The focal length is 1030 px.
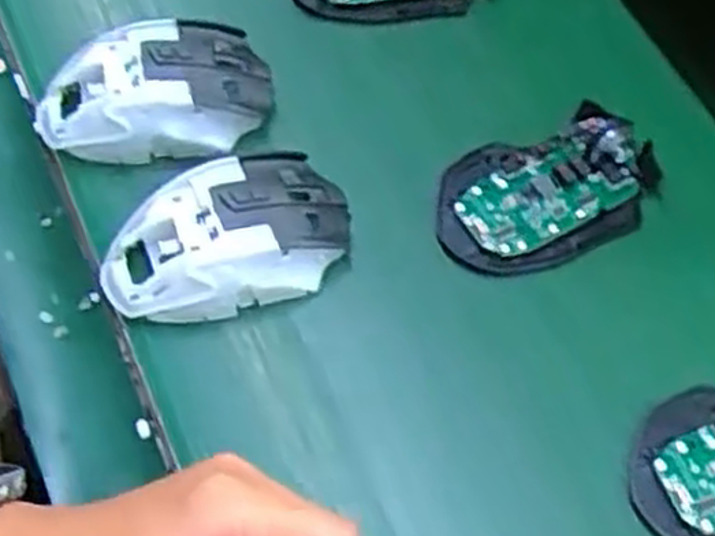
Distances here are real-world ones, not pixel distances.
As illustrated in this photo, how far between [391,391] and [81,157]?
194mm

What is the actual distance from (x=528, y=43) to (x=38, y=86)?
0.840 feet

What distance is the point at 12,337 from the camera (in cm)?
46.0

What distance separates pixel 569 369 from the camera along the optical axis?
0.457 m

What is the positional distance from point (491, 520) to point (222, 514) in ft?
0.458

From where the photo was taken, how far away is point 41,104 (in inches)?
20.57

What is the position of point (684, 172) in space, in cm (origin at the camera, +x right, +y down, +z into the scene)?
(16.4, -4.7, 52.0)

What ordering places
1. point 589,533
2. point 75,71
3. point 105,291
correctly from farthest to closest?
1. point 75,71
2. point 105,291
3. point 589,533

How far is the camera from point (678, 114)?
0.543m

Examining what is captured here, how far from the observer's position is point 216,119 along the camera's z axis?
0.502m

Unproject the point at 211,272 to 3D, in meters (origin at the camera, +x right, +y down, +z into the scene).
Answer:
(-0.064, 0.002, 0.451)

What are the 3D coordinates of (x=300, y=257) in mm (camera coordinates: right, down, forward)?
(-26, -4, 465)

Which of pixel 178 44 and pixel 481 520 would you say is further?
pixel 178 44

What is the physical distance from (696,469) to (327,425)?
0.521 feet

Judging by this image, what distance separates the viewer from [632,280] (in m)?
0.484

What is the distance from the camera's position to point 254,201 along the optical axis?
459mm

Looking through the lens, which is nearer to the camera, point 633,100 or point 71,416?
point 71,416

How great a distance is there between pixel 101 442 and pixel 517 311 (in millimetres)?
193

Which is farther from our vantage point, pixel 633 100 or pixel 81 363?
pixel 633 100

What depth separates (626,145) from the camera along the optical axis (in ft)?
1.651

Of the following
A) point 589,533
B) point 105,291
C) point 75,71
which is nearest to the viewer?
point 589,533

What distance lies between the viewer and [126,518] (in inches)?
13.60

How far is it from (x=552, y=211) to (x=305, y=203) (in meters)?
0.119
